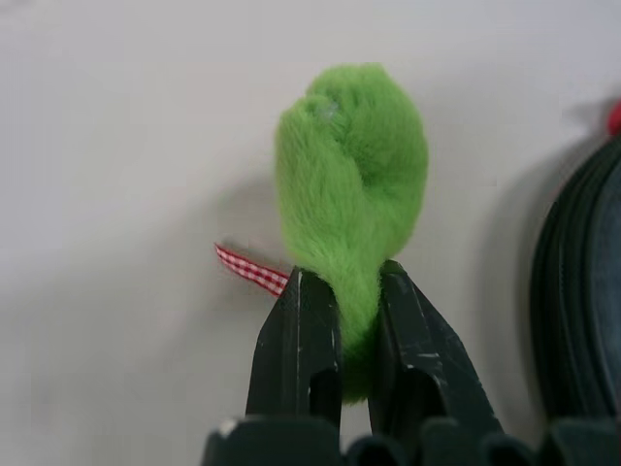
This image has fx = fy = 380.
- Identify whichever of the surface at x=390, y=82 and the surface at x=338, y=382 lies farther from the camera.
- The surface at x=390, y=82
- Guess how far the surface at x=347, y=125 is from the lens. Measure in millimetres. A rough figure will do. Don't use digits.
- Seventy-eight millimetres
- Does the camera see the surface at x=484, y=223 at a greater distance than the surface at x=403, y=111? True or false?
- True
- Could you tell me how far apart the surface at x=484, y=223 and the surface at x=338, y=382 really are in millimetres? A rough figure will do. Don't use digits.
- Eighty-seven millimetres
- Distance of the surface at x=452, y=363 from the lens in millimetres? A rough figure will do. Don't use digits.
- Sixty-three millimetres
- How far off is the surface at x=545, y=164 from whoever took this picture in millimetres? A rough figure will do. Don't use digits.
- One hundred thirty-two millimetres
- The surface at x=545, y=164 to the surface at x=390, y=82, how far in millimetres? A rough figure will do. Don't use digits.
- Eighty-two millimetres
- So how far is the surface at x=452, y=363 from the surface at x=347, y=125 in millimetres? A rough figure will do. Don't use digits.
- Forty-nine millimetres
